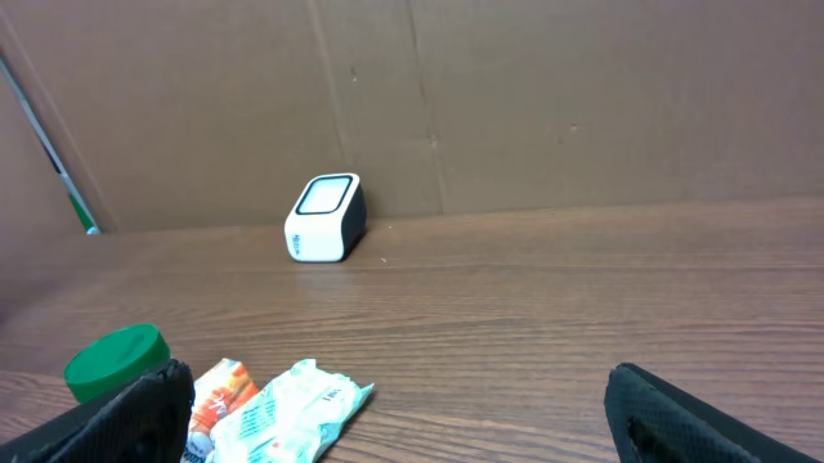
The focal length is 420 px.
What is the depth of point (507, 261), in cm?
49.8
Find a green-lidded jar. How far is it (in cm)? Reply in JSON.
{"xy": [116, 363], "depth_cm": 30.5}
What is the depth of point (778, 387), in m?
0.283
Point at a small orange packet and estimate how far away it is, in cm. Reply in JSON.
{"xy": [222, 394], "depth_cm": 31.0}
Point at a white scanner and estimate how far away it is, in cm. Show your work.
Pixel: (326, 215)
Edge pixels: (287, 217), (366, 217)
Size in the image = 366 - 287 = 79 px
Actual size ≈ 11.3 cm
Depth = focal length × actual size / size in the image = 420 × 11.3 / 79 = 60.1 cm
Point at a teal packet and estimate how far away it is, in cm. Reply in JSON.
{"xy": [290, 412], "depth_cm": 31.0}
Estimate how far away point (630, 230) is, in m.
0.512
